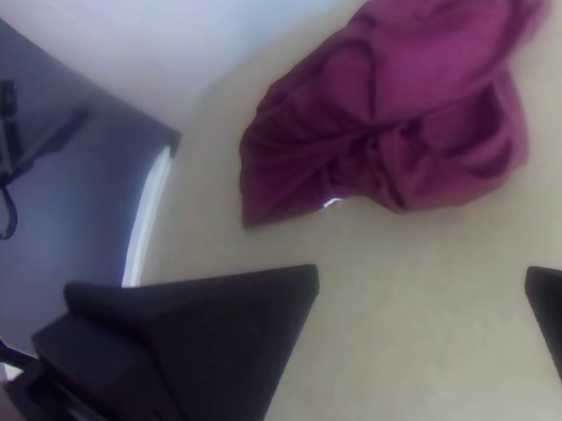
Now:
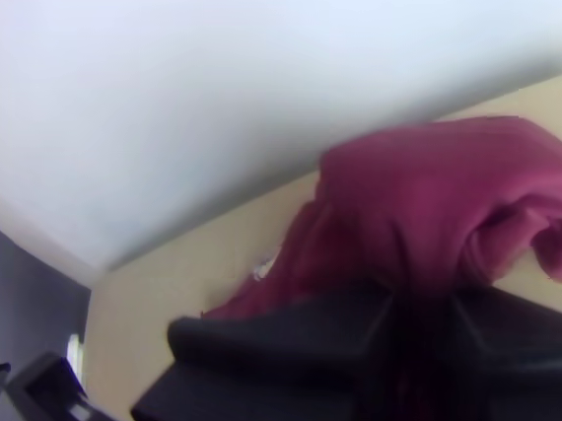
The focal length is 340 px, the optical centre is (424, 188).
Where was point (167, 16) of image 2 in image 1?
out of view
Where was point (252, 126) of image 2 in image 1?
out of view
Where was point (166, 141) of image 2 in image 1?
out of view
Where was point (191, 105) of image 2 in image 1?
out of view
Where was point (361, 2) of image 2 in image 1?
out of view
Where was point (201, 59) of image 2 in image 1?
out of view
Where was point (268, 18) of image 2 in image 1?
out of view
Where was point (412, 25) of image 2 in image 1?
out of view
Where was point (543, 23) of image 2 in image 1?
out of view
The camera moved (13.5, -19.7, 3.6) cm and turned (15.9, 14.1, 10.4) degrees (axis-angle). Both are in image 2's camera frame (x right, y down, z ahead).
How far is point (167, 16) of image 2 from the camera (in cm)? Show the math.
Same point in image 1: out of view, so can't triangulate
Depth by eye ≈ 24.6 cm
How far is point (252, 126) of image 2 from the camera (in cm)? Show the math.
Same point in image 1: out of view, so can't triangulate
Depth by eye ≈ 39.8 cm
